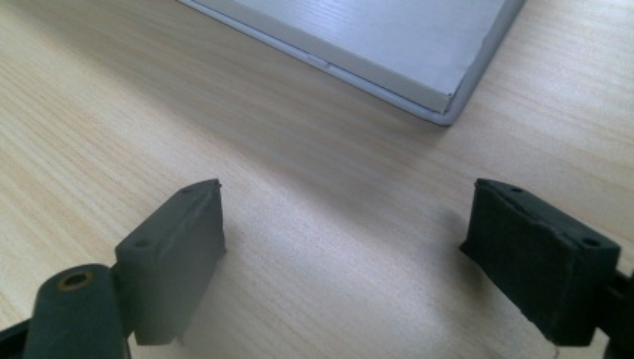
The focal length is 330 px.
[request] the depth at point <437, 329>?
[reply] 117 millimeters
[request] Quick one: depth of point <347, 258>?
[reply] 130 millimeters
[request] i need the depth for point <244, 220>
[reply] 139 millimeters
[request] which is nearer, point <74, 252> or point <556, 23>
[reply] Point <74, 252>
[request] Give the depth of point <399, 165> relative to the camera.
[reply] 148 millimeters
